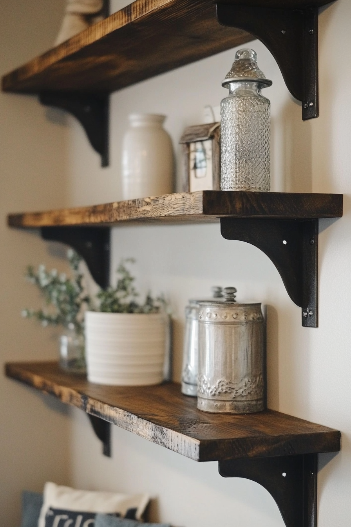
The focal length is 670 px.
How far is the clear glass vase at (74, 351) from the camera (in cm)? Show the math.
Edge pixels: (70, 323), (73, 372)
Actual size ≈ 13.6 cm
Size in the image = √((73 - 70)² + (372 - 323)²) = 49 px
Depth = focal length × actual size / size in the image = 670 × 13.6 / 49 = 186.0 cm
